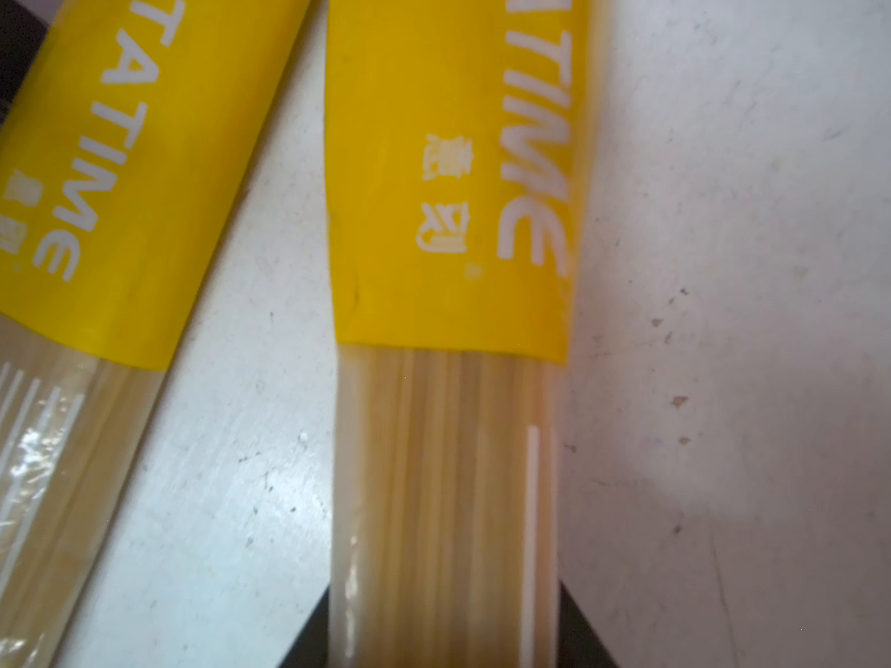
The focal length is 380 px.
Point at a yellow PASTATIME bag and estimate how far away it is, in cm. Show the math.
Pixel: (83, 241)
Endpoints: (14, 105), (235, 192)
Apparent size = sqrt((235 - 14)**2 + (192 - 105)**2) = 238 px
True size ~ 7.2 cm
Depth = focal length * true size / apparent size = 380 * 7.2 / 238 = 11.5 cm
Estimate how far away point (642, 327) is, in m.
0.106
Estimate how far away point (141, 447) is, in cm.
12.7
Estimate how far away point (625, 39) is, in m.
0.116
